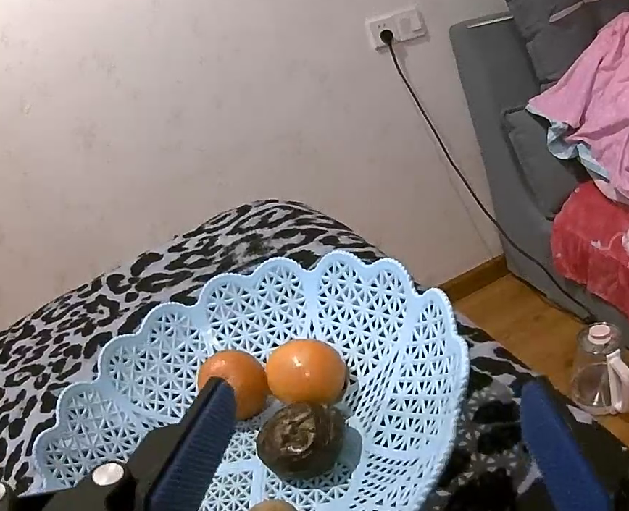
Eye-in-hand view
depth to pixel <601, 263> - 924 mm
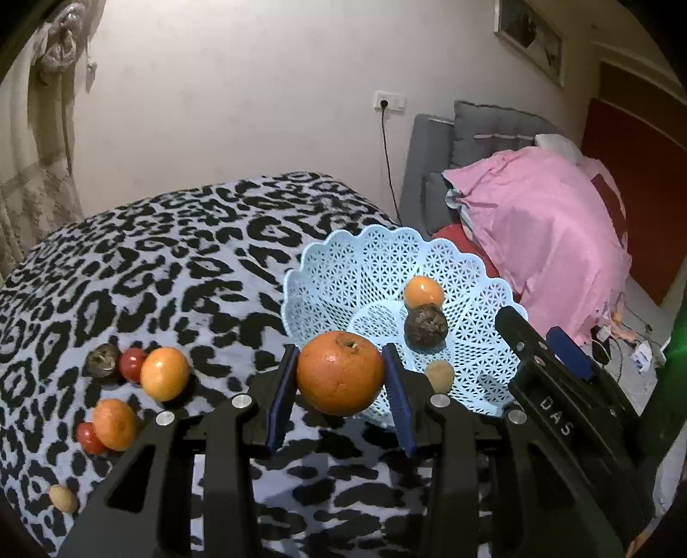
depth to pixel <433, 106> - 1127 mm
